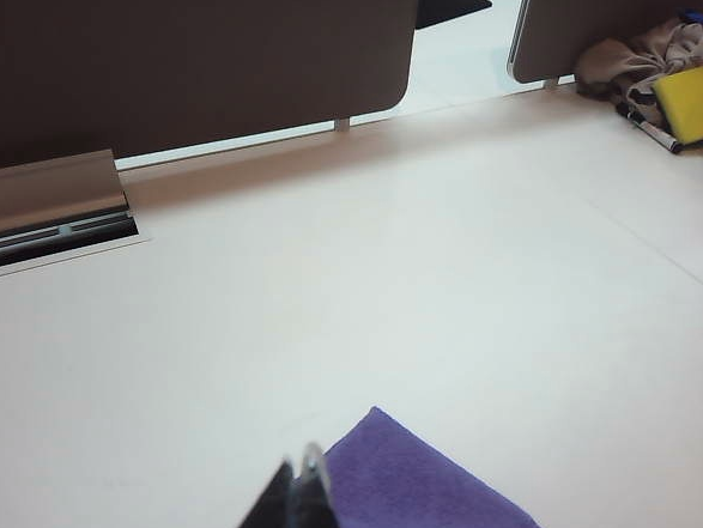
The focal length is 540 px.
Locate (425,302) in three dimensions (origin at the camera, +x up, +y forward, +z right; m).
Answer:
(-0.038, 0.534, 0.073)

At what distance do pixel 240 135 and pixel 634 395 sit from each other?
1.781ft

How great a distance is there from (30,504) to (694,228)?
71.3 cm

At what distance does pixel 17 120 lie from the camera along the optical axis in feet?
1.927

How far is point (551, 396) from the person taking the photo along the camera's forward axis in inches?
17.92

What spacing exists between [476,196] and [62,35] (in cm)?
49.0

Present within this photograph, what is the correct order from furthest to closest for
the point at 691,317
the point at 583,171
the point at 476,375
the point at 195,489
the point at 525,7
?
the point at 525,7 > the point at 583,171 > the point at 691,317 > the point at 476,375 > the point at 195,489

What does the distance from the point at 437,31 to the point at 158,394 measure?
3.210 feet

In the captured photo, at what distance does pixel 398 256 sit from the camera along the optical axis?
58.6cm

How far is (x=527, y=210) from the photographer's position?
0.663 m

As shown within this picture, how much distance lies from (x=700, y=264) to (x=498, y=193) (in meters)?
0.232

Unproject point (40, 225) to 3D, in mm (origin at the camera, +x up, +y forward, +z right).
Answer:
(42, 604, -344)

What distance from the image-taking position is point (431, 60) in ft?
3.356

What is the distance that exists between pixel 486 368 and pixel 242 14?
472 mm

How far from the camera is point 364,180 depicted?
70.0 cm

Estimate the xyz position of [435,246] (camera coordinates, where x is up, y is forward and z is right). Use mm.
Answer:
(20, 603, 93)

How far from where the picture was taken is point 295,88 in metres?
0.712

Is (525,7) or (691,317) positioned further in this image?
(525,7)

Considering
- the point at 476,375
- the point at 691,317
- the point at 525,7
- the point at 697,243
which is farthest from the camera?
the point at 525,7

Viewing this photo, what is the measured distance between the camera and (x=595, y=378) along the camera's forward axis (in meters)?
0.472

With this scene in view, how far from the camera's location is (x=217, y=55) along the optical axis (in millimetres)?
642

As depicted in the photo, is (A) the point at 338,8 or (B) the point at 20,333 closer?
(B) the point at 20,333

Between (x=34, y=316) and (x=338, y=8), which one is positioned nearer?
(x=34, y=316)
